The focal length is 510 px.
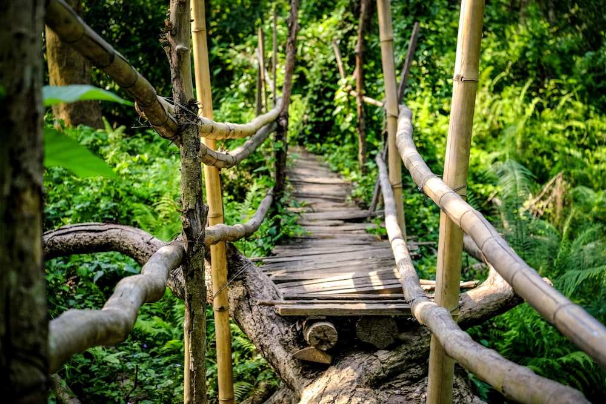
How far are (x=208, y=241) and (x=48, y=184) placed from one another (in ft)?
10.2

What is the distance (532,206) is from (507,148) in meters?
1.40

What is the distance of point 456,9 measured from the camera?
966 centimetres

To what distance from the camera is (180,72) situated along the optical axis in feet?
6.85

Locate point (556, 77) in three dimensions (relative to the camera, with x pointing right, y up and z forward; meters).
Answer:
(4.51, 2.22, 9.07)

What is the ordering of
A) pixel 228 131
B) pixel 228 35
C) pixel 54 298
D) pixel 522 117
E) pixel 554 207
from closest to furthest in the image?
pixel 228 131, pixel 54 298, pixel 554 207, pixel 522 117, pixel 228 35

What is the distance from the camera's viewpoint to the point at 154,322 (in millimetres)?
3945

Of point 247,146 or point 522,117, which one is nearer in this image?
point 247,146

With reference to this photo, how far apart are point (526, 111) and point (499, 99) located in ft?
2.37

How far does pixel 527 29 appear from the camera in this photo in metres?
8.78

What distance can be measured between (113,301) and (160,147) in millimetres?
6059

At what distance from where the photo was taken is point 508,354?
4184 mm

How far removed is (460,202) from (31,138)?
1.47 m

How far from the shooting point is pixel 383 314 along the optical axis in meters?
2.80

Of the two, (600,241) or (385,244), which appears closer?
(385,244)

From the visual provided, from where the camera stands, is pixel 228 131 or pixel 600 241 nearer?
pixel 228 131

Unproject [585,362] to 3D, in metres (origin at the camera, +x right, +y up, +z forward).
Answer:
(2.20, -1.25, 3.96)

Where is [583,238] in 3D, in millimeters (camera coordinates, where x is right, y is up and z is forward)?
(2962, -383, 5363)

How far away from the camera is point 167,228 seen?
4.65 meters

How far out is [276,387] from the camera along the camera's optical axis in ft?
11.9

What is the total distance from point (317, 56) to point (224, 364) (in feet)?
19.4

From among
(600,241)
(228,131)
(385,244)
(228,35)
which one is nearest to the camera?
(228,131)

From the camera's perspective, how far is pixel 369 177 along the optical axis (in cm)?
566
